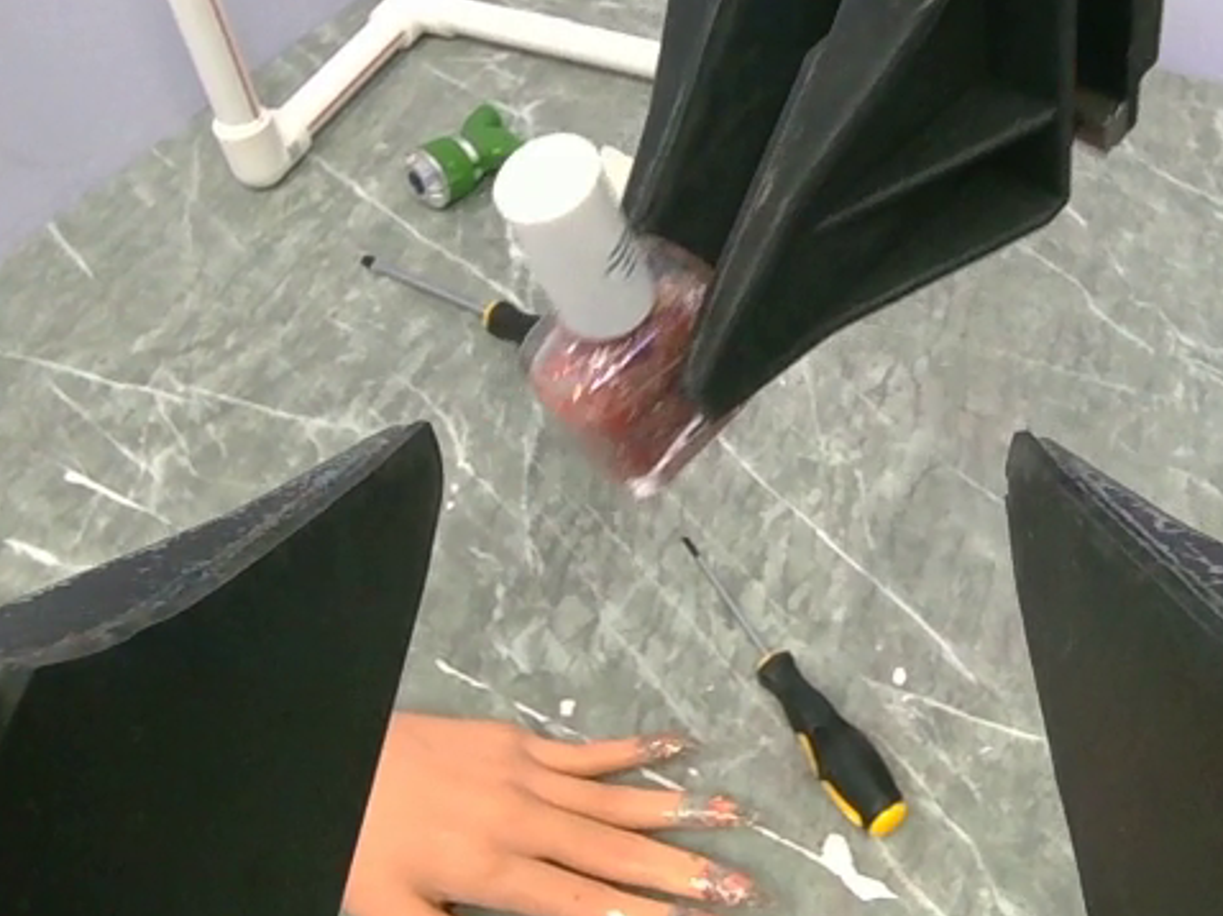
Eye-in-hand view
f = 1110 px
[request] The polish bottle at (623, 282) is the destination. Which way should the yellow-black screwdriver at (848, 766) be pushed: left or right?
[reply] left
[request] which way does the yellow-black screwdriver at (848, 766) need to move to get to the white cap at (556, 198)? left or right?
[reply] left
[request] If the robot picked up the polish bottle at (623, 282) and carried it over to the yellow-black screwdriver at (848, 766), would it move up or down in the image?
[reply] down
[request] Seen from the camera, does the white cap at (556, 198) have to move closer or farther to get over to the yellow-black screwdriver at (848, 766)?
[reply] farther
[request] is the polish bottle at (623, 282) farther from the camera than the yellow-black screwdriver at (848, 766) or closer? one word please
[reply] closer
